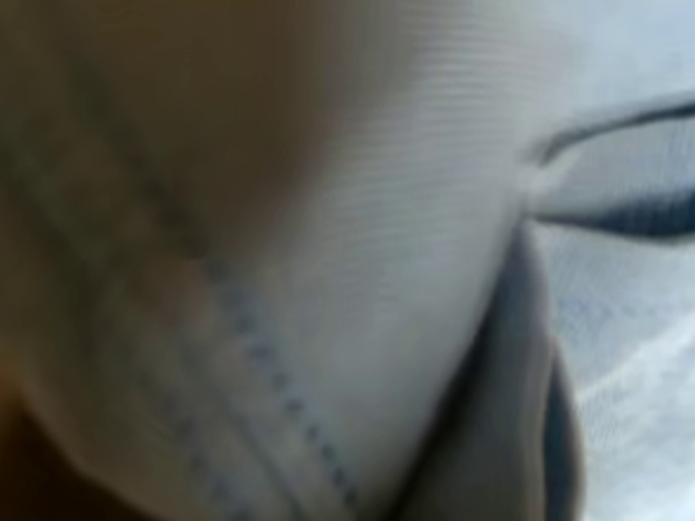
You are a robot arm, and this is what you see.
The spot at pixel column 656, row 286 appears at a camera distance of 0.143 meters.
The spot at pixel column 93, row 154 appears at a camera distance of 0.112 meters.
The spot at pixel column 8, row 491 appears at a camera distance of 0.138 meters.
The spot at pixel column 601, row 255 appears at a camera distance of 0.139 meters.
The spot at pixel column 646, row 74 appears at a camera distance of 0.130 meters.
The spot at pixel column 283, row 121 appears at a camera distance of 0.117 meters.
